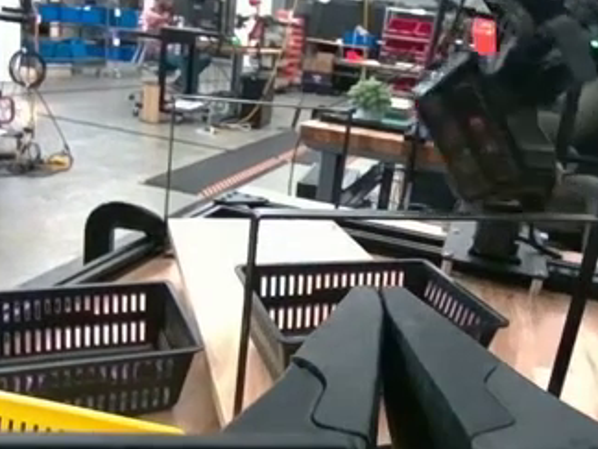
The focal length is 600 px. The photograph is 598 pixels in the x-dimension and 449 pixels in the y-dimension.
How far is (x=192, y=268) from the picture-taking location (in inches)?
21.33

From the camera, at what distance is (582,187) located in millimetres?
679

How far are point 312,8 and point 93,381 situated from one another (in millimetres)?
4708

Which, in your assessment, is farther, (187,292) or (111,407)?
(187,292)

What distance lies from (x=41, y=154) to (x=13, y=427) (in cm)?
398.1

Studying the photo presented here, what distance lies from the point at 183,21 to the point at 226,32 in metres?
0.356

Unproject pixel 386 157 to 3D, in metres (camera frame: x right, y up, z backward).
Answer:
(0.258, 0.195, -1.734)

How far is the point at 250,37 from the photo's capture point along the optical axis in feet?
15.993

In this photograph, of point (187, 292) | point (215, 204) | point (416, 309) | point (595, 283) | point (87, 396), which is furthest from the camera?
point (215, 204)

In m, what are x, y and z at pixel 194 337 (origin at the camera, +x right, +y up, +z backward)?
(-0.070, -0.077, -0.414)

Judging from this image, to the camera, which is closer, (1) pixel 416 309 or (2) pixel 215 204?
(1) pixel 416 309

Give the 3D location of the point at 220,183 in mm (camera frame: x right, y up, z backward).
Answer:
(-484, 256, -3776)

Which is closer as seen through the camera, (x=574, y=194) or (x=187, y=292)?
(x=187, y=292)

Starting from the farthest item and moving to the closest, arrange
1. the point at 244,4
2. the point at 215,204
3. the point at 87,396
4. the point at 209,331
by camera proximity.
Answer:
the point at 244,4 → the point at 215,204 → the point at 209,331 → the point at 87,396

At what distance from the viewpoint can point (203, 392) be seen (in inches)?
17.02

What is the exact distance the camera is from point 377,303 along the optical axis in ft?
0.316

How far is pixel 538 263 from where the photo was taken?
2.304 ft

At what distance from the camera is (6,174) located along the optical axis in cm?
377.3

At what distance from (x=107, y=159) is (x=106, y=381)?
13.527 feet

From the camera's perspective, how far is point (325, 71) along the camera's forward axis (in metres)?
4.760

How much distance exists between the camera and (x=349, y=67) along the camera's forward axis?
4.701 metres

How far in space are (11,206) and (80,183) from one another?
0.526 meters

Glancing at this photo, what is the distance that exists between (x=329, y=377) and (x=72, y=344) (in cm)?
44.2
